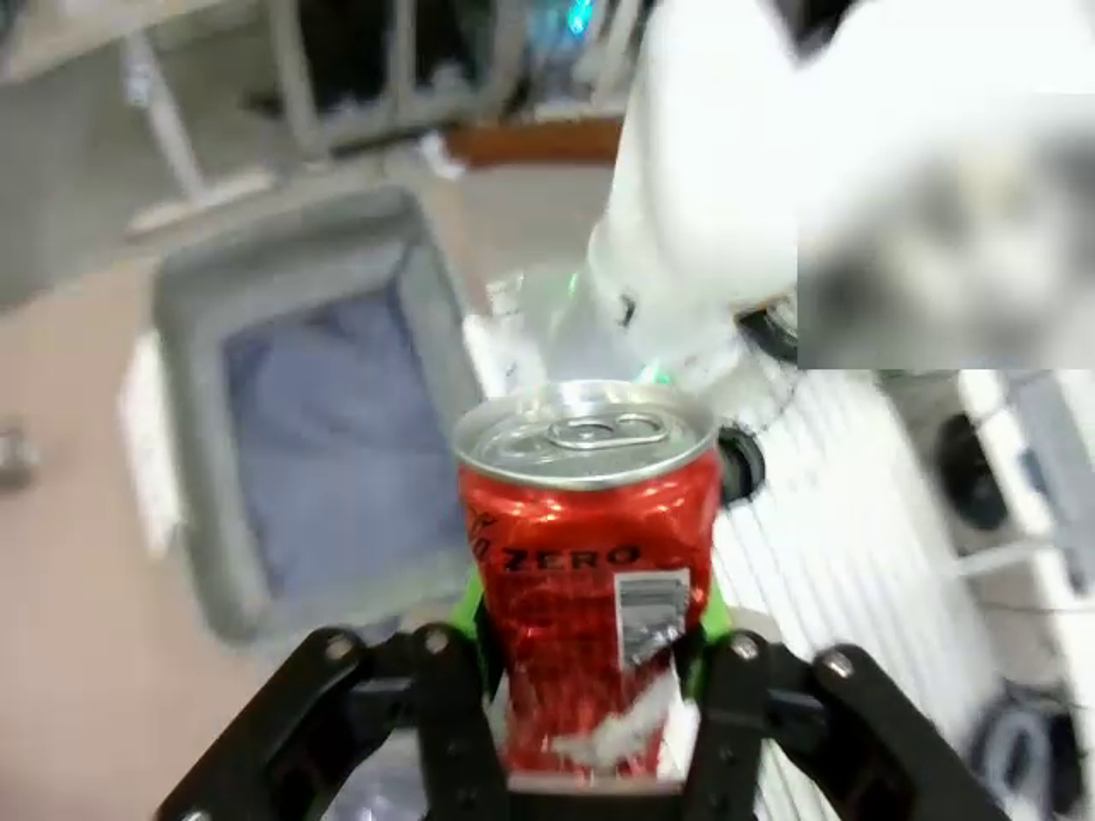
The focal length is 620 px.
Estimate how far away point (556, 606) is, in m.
0.110
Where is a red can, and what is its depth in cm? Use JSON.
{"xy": [587, 478], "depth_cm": 10.3}
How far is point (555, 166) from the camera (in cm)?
163.6
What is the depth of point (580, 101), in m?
1.652
